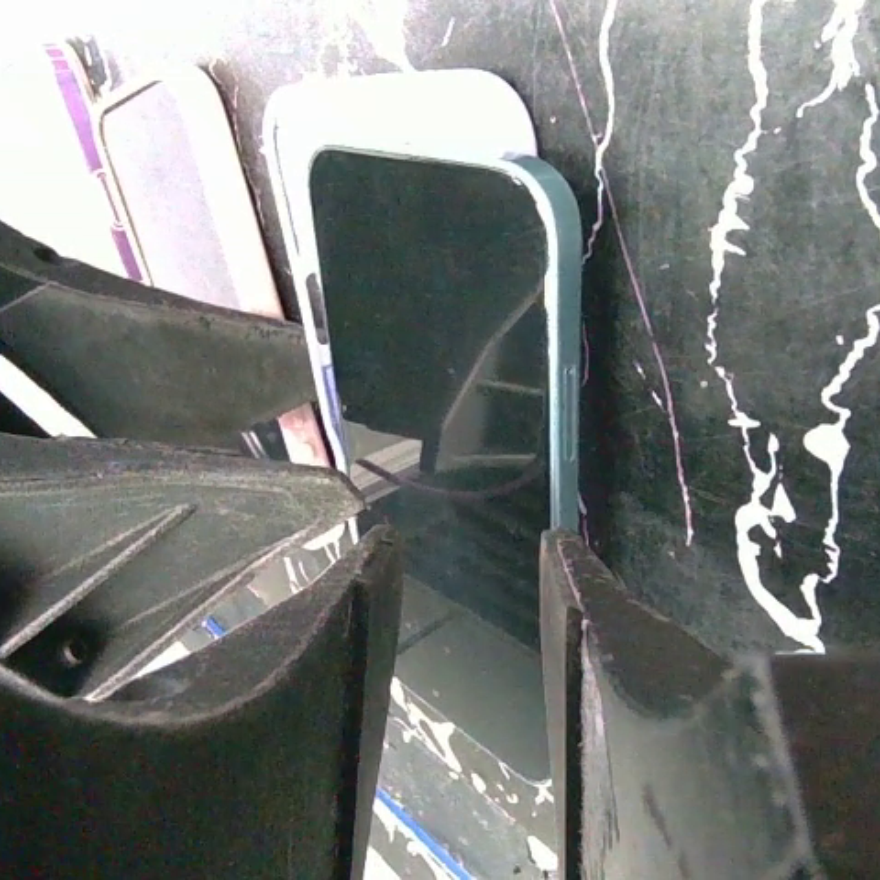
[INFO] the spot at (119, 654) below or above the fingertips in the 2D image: Below.
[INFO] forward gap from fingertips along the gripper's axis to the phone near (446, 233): 6 centimetres.
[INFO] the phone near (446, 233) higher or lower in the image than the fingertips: Higher.
